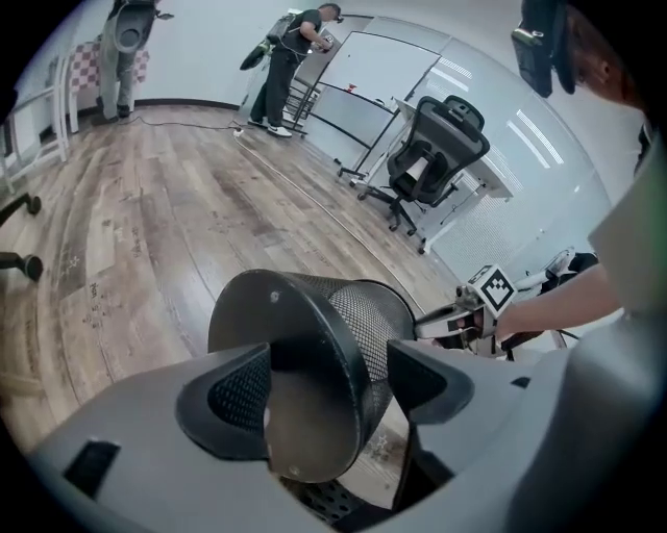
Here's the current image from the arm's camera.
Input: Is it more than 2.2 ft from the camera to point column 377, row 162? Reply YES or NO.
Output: YES
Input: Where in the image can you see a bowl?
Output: I can't find the bowl in this picture.
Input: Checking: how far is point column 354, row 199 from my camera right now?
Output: 4.1 ft
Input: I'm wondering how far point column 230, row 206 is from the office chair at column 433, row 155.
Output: 4.0 ft
